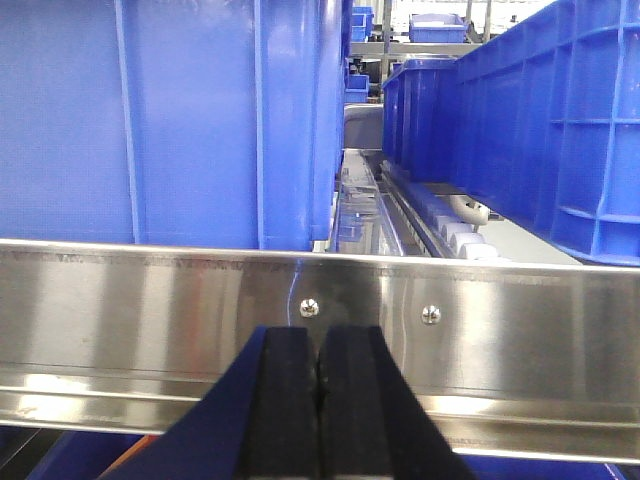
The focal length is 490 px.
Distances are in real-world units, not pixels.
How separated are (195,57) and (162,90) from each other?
0.024 metres

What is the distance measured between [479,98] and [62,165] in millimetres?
427

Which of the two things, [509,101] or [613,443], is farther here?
[509,101]

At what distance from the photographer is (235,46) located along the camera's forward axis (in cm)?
24.5

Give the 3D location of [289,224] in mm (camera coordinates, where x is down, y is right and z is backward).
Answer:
(3, -10, -266)

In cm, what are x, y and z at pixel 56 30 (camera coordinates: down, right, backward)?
(-9.3, -12.4, -24.7)

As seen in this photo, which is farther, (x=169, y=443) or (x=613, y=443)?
(x=613, y=443)

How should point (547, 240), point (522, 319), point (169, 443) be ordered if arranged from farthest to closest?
point (547, 240), point (522, 319), point (169, 443)

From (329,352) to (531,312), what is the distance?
0.577 ft

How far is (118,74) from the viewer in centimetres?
25.1

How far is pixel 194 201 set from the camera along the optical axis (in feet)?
0.881

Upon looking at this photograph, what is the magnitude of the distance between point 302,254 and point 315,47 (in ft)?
0.343

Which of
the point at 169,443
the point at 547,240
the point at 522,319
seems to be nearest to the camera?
the point at 169,443

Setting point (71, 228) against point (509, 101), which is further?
point (509, 101)

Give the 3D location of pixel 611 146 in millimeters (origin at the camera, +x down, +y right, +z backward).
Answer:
(-41, 170, -281)

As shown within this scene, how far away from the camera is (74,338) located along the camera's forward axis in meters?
0.255

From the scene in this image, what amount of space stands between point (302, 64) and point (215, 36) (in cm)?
4.5

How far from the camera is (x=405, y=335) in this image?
0.803ft

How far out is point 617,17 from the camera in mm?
262

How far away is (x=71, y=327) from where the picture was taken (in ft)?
0.834

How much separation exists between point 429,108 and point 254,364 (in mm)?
664

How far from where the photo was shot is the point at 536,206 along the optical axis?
1.212 feet

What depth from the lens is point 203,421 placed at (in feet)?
0.251
